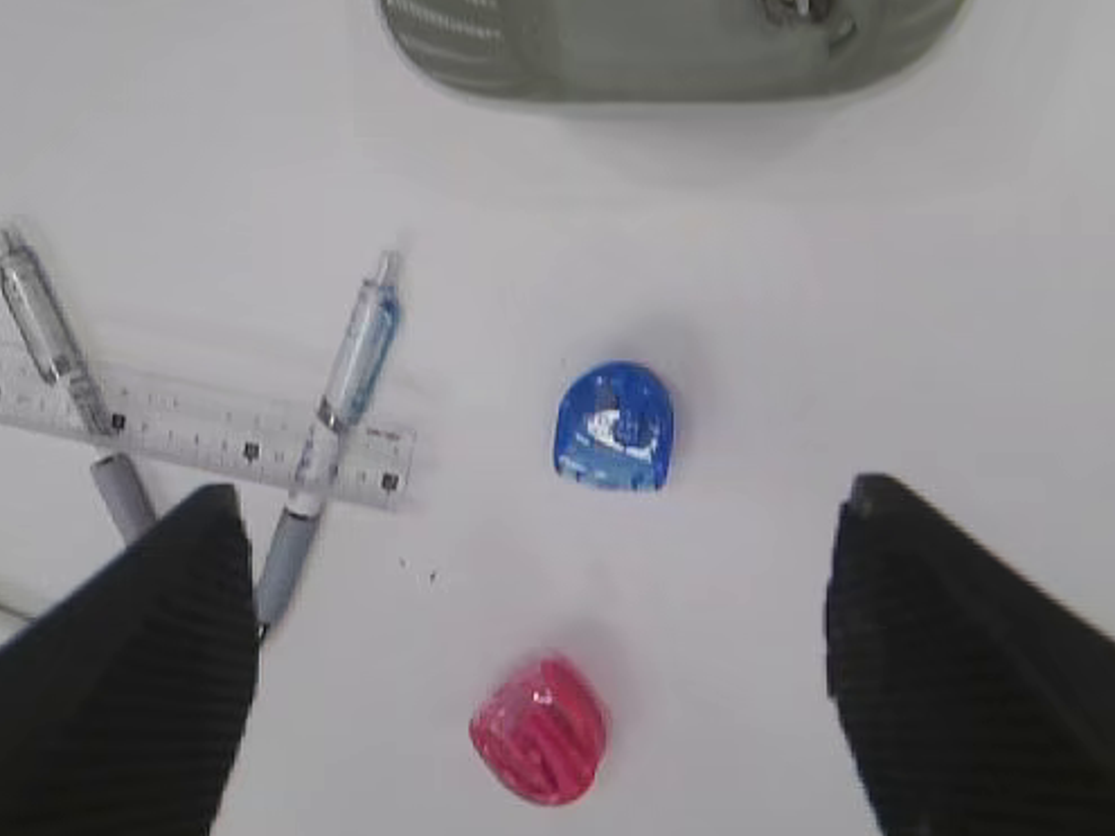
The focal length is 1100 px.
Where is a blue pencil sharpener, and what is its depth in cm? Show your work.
Location: (618, 422)
Endpoints: (613, 363), (613, 487)
Apparent size = 487 − 363 = 124 px
Real size ≈ 3.9 cm
Depth = focal length × real size ÷ apparent size = 1100 × 3.9 ÷ 124 = 34.6 cm
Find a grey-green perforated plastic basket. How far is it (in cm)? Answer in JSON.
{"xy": [512, 16], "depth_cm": 36.4}
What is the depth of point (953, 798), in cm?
9.0
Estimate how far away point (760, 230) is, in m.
0.352
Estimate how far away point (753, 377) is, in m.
0.353
